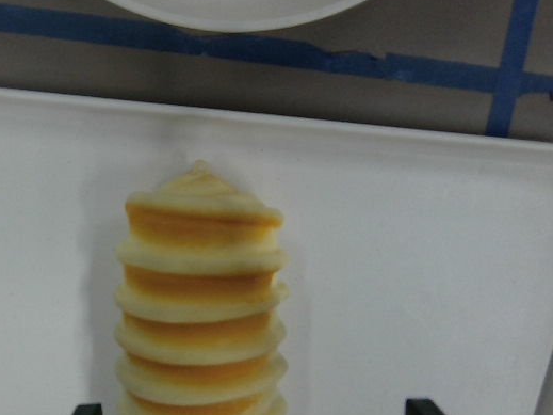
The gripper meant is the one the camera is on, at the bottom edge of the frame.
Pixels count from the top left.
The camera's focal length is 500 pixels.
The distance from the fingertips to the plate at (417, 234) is 0.11 m.
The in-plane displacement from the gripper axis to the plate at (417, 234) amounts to 0.07 m to the right and 0.05 m up.
